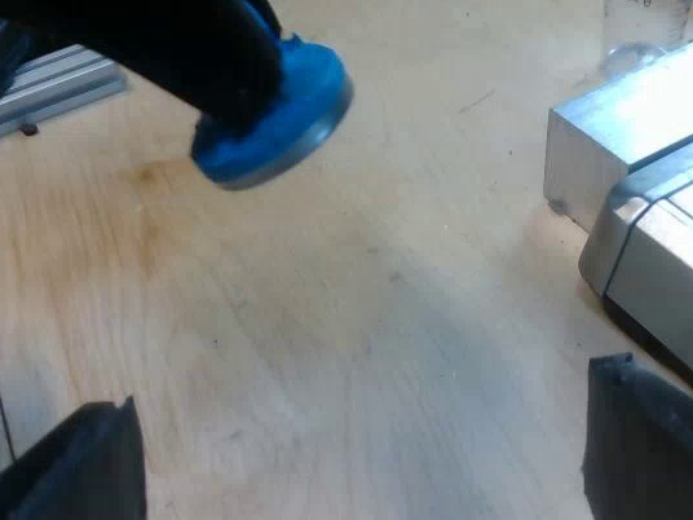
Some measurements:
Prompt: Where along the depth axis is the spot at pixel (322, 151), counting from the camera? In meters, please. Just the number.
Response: 0.436

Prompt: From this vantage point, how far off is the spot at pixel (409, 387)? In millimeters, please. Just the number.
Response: 320

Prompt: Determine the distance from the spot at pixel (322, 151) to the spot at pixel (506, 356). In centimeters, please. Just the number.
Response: 16.9

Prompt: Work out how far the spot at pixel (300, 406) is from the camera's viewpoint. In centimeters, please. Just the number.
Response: 32.1

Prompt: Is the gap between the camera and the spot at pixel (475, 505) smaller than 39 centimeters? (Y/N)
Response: Y

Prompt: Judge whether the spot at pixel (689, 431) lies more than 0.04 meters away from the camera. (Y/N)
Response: Y

